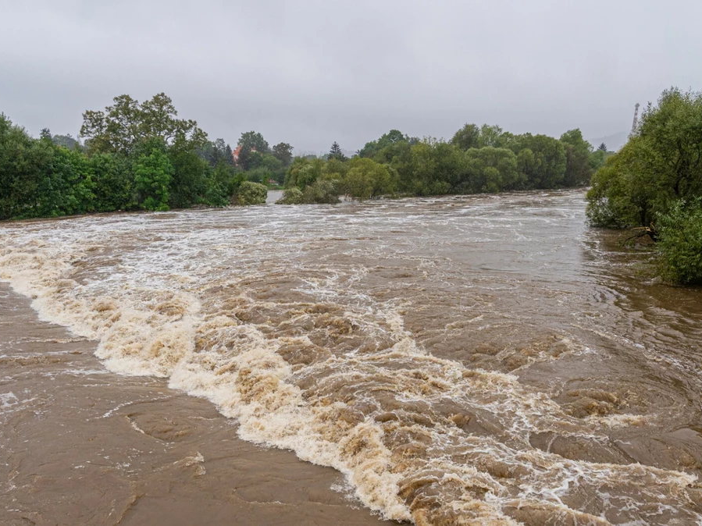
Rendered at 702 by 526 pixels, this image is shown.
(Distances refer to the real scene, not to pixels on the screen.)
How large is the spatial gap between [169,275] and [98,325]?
4.61 m

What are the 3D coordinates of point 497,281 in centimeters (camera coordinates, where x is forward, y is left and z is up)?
(1373, -446, -56)

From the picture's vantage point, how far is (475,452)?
5.52 meters

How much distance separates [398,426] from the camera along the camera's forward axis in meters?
6.05

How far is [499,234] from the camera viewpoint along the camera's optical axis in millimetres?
23743

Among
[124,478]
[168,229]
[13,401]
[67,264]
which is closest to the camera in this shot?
[124,478]

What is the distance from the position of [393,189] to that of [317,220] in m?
29.0

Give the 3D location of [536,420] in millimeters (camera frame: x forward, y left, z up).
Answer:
(6212, -2570, -2168)

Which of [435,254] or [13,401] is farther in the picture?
[435,254]

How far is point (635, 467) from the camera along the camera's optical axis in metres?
5.17

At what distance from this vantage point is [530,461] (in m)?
5.32

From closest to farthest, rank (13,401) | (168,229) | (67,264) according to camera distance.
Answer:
1. (13,401)
2. (67,264)
3. (168,229)

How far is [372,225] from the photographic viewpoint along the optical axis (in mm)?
28676

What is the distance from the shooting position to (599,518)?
4433 millimetres

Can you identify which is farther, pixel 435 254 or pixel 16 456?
pixel 435 254

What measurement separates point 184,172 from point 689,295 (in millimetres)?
43537

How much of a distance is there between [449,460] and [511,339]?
4285 millimetres

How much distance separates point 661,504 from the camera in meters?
4.63

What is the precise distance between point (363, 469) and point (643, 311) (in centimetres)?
905

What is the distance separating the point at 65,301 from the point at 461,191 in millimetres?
60321

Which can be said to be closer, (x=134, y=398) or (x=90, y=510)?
(x=90, y=510)

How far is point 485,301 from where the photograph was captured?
11.6 meters

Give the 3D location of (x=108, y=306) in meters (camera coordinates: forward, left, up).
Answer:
(11.53, 6.01, -1.08)
